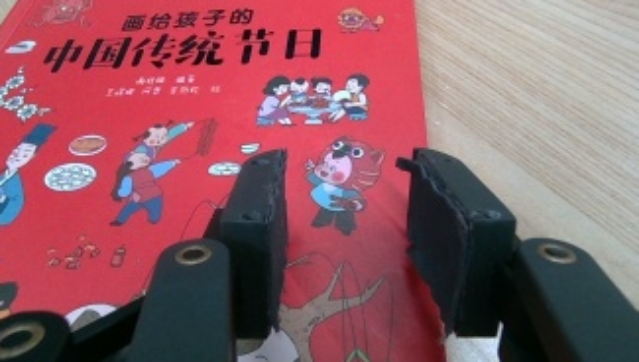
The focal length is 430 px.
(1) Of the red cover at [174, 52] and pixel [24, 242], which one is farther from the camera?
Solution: red cover at [174, 52]
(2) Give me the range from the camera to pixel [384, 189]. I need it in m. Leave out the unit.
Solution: 0.119
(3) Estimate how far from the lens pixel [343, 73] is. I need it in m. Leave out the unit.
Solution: 0.142
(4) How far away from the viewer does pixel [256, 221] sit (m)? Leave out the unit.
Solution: 0.068
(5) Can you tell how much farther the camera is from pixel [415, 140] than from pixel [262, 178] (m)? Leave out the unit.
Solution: 0.043
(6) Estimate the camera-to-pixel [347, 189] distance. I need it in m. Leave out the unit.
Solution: 0.120
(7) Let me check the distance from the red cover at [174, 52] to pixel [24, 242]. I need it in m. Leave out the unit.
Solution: 0.080
